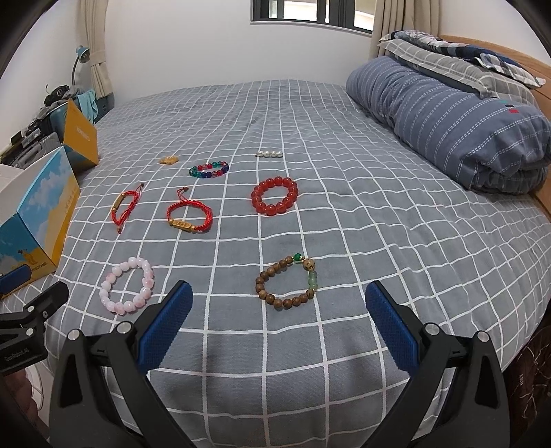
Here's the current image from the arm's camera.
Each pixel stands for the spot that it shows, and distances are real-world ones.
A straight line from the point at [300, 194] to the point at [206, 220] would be 13.5 cm long.
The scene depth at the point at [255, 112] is 70.3 cm.
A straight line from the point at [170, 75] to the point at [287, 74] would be 70.2 cm long.
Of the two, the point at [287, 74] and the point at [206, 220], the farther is the point at [287, 74].
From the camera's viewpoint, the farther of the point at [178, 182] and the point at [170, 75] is the point at [170, 75].
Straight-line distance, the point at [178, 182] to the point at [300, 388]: 33.0 cm.
